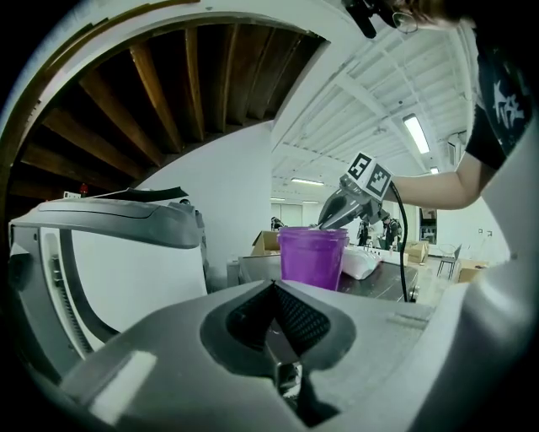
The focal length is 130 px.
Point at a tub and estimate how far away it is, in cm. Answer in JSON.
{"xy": [312, 257], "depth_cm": 22.9}
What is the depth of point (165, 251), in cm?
21.1
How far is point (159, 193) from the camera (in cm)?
33.3
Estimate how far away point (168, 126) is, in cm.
74.8
